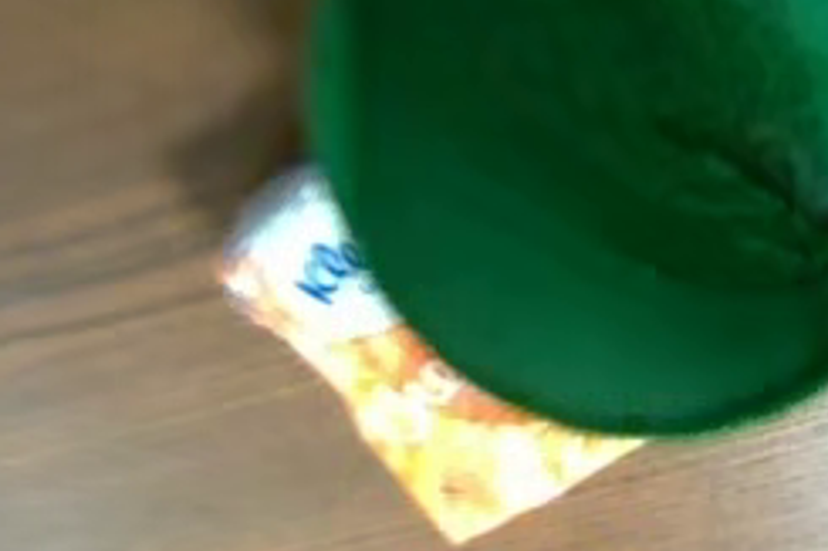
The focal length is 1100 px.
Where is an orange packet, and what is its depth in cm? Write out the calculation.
Location: (441, 424)
Edges: (233, 238), (553, 499)
Apparent size = √((553 − 233)² + (499 − 238)²) = 413 px
True size ≈ 7.6 cm
Distance from the camera = focal length × true size / apparent size = 1100 × 7.6 / 413 = 20.2 cm
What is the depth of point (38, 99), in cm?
19.8
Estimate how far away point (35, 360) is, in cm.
22.5
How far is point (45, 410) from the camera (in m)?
0.231
